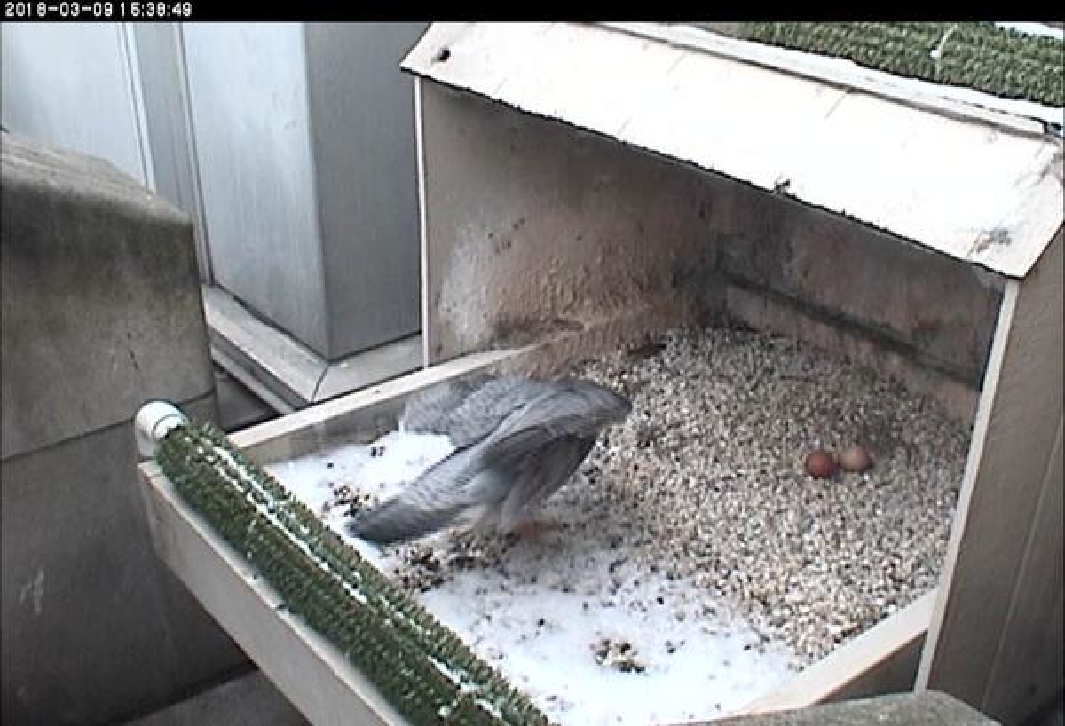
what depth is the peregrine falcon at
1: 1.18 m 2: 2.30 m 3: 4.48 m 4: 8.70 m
2

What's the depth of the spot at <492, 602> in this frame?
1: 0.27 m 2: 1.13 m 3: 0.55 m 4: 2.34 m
4

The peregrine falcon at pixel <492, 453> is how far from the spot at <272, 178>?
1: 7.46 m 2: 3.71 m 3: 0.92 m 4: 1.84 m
3

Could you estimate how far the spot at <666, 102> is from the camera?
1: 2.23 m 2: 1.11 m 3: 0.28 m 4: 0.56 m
1

